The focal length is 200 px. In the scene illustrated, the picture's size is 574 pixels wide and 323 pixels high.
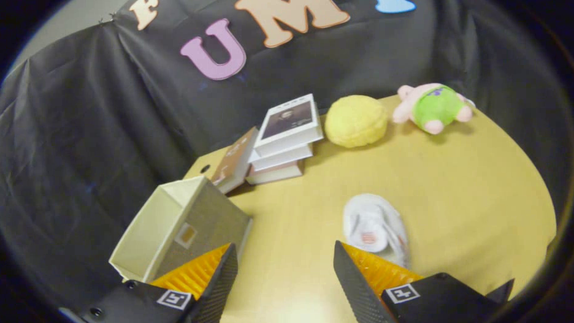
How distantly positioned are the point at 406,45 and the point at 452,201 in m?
0.705

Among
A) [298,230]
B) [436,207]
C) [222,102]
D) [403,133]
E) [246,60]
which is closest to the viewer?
[436,207]

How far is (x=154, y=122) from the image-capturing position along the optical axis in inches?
37.21

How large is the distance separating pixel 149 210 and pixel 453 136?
30.58 inches

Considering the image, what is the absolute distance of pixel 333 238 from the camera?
324 millimetres

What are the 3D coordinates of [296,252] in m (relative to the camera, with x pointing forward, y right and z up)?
(0.331, 0.018, -0.190)

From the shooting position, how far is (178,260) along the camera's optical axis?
246 mm

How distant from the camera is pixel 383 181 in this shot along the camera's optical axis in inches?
14.76

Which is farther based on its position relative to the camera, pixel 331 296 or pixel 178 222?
pixel 178 222

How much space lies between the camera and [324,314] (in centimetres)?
20.9

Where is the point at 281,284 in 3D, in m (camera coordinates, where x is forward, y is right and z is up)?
(0.286, -0.010, -0.241)

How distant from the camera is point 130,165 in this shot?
78.9 cm

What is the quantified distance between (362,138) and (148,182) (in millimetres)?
999

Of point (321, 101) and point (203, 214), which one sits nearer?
point (203, 214)

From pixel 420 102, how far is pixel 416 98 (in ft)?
0.060

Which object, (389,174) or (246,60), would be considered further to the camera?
(246,60)

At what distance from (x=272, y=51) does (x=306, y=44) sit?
15.5 cm

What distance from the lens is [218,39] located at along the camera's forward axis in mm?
741

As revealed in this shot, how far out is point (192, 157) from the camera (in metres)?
1.159

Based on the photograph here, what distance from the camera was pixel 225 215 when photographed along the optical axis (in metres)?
0.385

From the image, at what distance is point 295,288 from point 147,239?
0.363m

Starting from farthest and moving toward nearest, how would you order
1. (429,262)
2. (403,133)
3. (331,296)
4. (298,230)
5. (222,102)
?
1. (222,102)
2. (403,133)
3. (298,230)
4. (331,296)
5. (429,262)

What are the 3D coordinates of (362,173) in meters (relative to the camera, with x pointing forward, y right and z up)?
(0.422, 0.166, -0.030)
